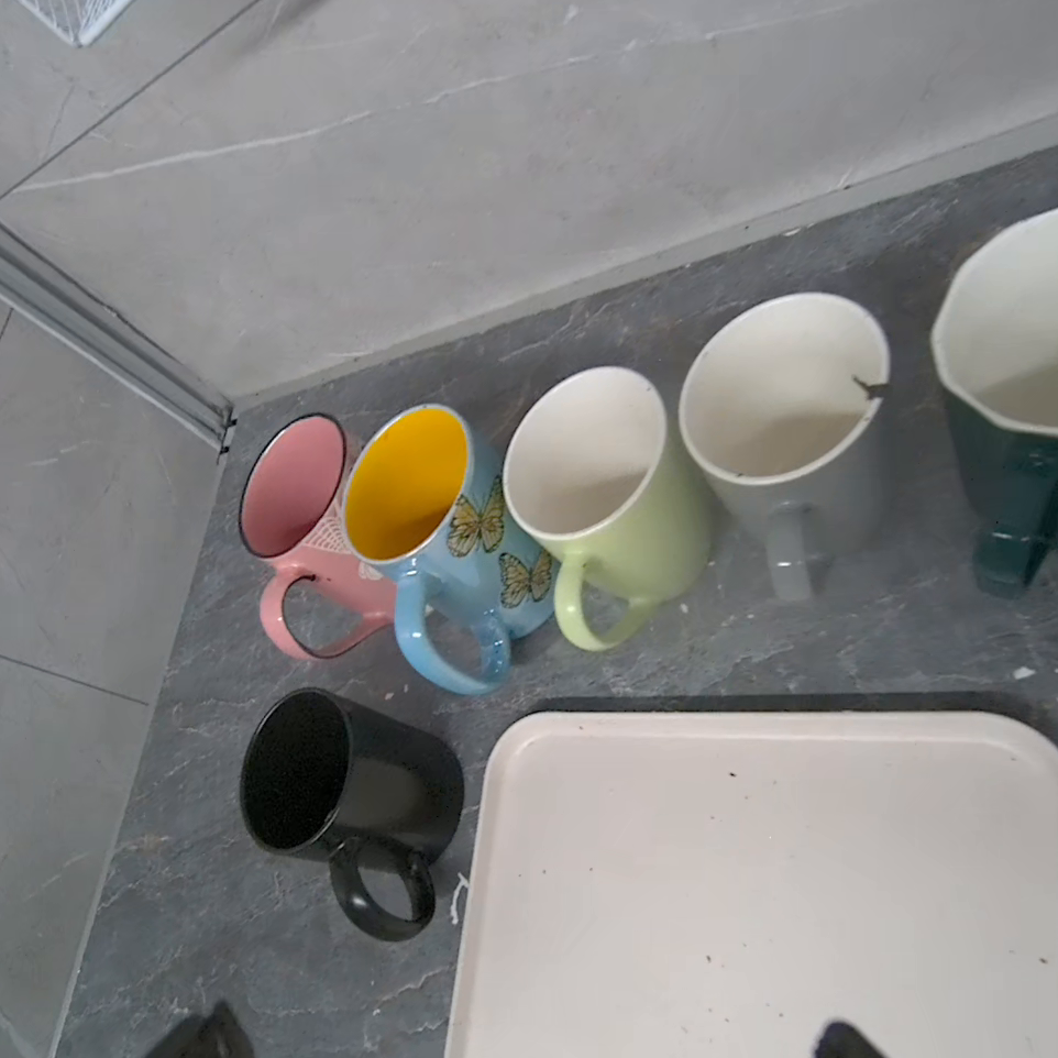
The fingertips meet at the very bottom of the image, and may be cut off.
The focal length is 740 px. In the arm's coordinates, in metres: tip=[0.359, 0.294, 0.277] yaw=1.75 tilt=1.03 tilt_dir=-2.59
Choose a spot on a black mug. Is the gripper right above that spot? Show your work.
Black mug: at (346, 792)
Where the gripper would land: (849, 1025)
Error right in the picture ~ -0.192 m
Error up in the picture ~ 0.096 m
Picture right, in the arm's axes = (cos(yaw), sin(yaw)) = (cos(1.75), sin(1.75)) = (-0.178, 0.984)
Picture up, in the arm's axes = (-sin(yaw), cos(yaw)) = (-0.984, -0.178)
Move = error right * picture right + error up * picture up = -0.192 * (-0.178, 0.984) + 0.096 * (-0.984, -0.178) = (-0.060, -0.206) m
New position = tip + move = (0.359, 0.294) + (-0.060, -0.206) = (0.299, 0.088) m
Distance to move = sqrt((-0.060)**2 + (-0.206)**2) = 0.215 m
Lined up (within 0.02 m)? 0.215 >= 0.02, so no
